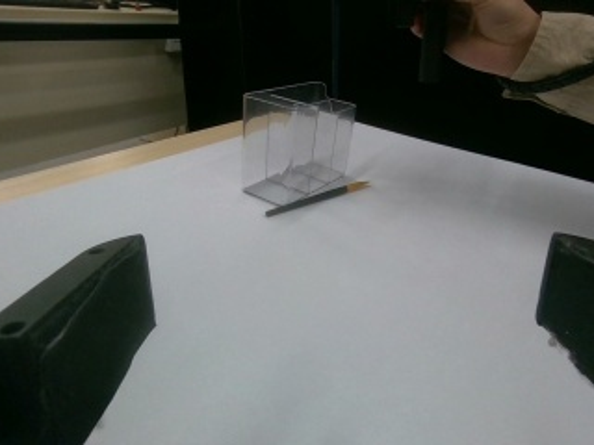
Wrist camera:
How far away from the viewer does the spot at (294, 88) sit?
About 17.2 inches.
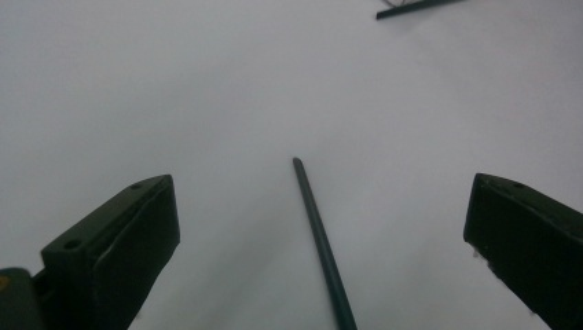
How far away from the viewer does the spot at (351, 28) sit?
About 9.5 inches.
